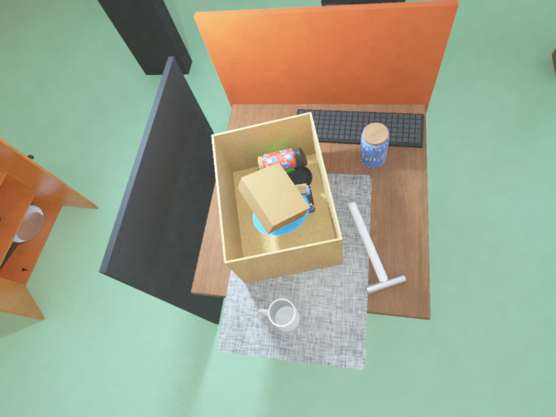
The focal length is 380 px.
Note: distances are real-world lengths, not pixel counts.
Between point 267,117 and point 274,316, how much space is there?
0.72 meters

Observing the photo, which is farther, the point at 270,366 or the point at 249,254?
the point at 270,366

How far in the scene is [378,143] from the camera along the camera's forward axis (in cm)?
111.8

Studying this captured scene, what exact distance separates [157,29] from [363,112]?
1.60m

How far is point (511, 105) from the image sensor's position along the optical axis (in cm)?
214.0

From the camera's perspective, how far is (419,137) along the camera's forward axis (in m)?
1.25

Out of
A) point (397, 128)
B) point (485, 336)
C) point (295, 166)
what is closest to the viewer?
point (295, 166)

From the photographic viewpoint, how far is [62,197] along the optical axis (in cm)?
220.6

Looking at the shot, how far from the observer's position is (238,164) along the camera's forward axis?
1.28 m

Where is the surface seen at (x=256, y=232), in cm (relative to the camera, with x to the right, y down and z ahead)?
(-7.0, 7.6, 121.7)

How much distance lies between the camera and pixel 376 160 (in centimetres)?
119.6

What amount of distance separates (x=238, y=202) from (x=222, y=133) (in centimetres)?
24.9

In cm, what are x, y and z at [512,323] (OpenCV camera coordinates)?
(104.0, 51.0, 169.3)

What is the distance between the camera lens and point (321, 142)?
1317 mm

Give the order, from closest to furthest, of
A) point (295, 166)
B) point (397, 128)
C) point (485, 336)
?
1. point (295, 166)
2. point (397, 128)
3. point (485, 336)

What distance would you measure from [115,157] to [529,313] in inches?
95.15

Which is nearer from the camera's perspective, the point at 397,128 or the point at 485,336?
the point at 397,128

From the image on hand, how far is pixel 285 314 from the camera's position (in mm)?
1095

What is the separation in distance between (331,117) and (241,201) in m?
0.43

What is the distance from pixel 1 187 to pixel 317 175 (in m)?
1.96

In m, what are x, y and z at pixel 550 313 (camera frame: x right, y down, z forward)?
(1.205, 0.462, 1.686)

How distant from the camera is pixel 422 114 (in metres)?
1.29
